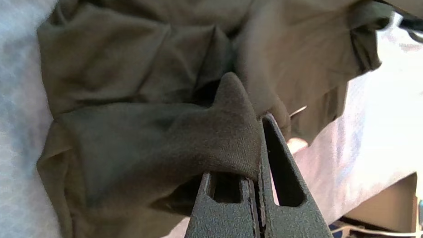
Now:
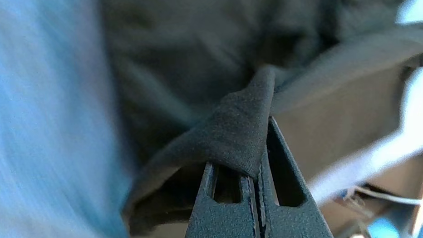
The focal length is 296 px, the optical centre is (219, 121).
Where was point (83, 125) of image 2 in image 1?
[27, 174]
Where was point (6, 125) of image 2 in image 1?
out of view
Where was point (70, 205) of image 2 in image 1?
out of view
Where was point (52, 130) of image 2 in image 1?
out of view
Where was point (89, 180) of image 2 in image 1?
[35, 228]
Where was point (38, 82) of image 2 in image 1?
out of view
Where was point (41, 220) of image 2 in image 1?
out of view
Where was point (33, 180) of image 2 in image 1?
out of view
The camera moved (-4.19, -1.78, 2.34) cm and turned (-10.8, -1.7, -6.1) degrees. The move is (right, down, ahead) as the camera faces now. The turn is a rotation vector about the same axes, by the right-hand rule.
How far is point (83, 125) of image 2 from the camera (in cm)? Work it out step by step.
Match in image 1: (27, 174)
Lens distortion: small
With the camera's turn undone = (27, 174) rotated by (10.8, 1.7, 6.1) degrees = (39, 98)
Disparity in x = 39 - 83 = -44 px
Pixels from centre = 39 - 219 = -180 px
Depth = (focal length * move right - pixels from centre * move ahead) / disparity = (296 * (-4.19) - (-180) * 2.34) / (-44) = (-1240.24 - (-421.2)) / (-44) = -819.04 / (-44) = 18.6 cm
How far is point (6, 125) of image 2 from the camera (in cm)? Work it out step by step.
Match in image 1: out of view, so can't triangulate
Depth by eye ~ 15.4 cm
